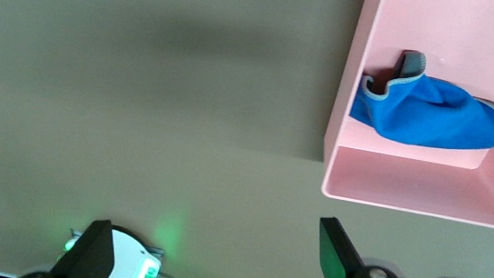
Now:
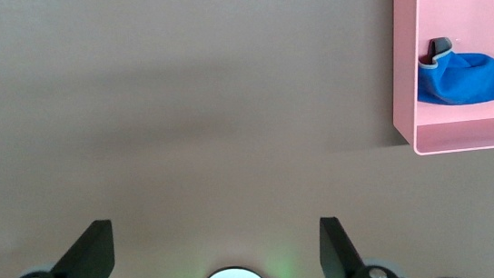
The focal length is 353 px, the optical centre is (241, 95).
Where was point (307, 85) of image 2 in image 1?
[226, 62]
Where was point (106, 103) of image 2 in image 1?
out of view
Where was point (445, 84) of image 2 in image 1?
[392, 122]
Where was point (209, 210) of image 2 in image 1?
[94, 165]
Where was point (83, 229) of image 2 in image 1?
out of view
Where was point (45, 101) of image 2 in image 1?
out of view
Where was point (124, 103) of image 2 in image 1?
out of view
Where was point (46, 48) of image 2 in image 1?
out of view
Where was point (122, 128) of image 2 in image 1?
out of view
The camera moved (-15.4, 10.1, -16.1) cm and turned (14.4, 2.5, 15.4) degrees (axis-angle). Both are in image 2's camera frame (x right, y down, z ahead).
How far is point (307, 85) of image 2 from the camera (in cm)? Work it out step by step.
Match in image 1: (226, 62)
Lens distortion: small
Without the rotation = (226, 62) rotated by (-14.4, -2.5, -15.4) degrees = (214, 158)
Disparity in x = 214 - 307 = -93 px
Pixels from centre = 214 - 241 = -27 px
Depth = (focal length * move right - pixels from centre * move ahead) / disparity = (353 * (-15.4) - (-27) * (-16.1)) / (-93) = (-5436.2 - 434.7) / (-93) = -5870.9 / (-93) = 63.1 cm
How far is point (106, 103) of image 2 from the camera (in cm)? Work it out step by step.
Match in image 1: out of view, so can't triangulate
Depth: about 64.0 cm
